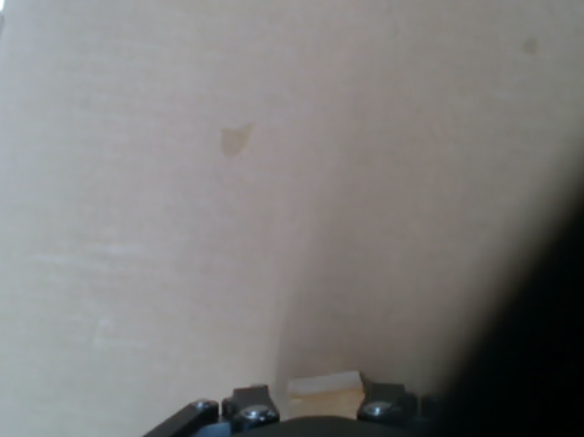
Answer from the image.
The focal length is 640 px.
Query: What depth does the camera see the surface at column 166, row 379 at? Answer in inches. Reply in plain English.
Result: About 11.0 inches from the camera.
Query: Looking at this photo, what's the depth of the tan cardboard sheet at column 296, row 180? Answer in inches. Reply in plain English.
Result: Roughly 10.9 inches from the viewpoint.
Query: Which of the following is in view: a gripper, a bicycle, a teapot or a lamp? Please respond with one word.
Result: Gripper
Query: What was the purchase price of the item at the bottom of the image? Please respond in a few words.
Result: The photo cannot tell.
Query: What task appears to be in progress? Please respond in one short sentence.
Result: A gripper appears to be grasping or holding a small block.
